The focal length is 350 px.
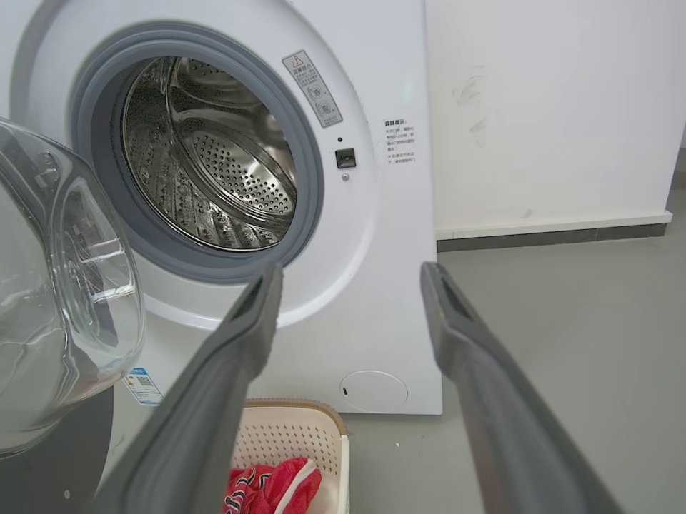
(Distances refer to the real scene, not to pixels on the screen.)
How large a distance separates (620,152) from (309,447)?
102.4 cm

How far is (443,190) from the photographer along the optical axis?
1.006m

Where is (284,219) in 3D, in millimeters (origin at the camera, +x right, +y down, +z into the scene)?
(-152, -96, 899)

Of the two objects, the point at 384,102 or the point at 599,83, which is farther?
the point at 599,83

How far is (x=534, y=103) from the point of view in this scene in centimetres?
86.3

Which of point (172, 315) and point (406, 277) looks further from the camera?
point (172, 315)

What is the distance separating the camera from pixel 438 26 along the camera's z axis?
0.806 m

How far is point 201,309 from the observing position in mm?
576

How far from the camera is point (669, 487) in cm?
48.1

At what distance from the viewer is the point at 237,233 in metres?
0.834

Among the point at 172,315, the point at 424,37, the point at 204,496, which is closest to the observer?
the point at 204,496

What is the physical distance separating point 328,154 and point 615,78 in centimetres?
83.6

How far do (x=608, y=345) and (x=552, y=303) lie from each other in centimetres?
15.7

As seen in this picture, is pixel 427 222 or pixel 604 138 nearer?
pixel 427 222

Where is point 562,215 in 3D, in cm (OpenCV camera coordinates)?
(62.9, -11.8, 100.0)

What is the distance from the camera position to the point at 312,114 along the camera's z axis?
15.59 inches

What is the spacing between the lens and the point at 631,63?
0.792 meters

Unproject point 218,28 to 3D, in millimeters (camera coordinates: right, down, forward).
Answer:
(-131, -240, 365)

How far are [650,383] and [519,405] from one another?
78.7 cm

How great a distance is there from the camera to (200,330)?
22.71 inches

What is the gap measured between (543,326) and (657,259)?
0.426m

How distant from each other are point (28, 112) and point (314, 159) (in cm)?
38.4

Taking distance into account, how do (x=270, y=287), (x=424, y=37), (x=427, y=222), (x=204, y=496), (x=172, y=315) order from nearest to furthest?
1. (x=204, y=496)
2. (x=270, y=287)
3. (x=424, y=37)
4. (x=427, y=222)
5. (x=172, y=315)
